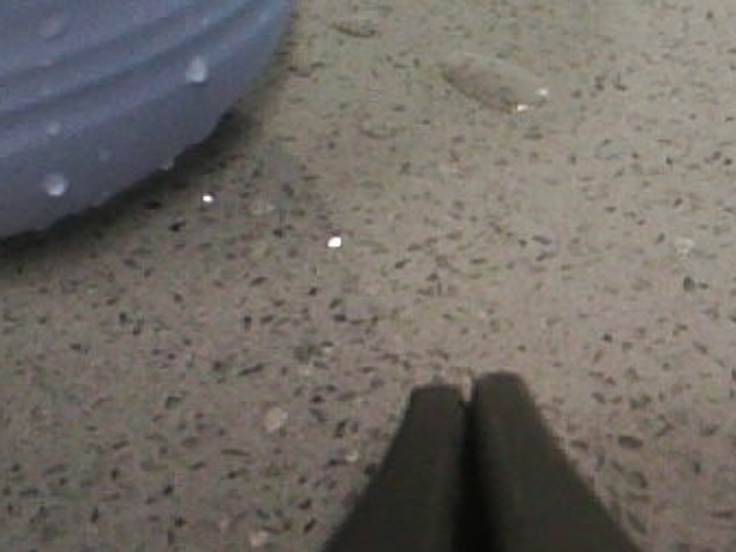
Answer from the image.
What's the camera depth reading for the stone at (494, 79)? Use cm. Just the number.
23.0
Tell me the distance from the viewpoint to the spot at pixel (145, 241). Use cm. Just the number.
19.7
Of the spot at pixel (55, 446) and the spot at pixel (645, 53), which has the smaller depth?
spot at pixel (55, 446)
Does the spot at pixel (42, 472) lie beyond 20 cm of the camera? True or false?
false
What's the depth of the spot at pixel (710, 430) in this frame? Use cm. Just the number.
15.7
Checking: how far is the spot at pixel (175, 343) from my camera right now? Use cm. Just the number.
17.8
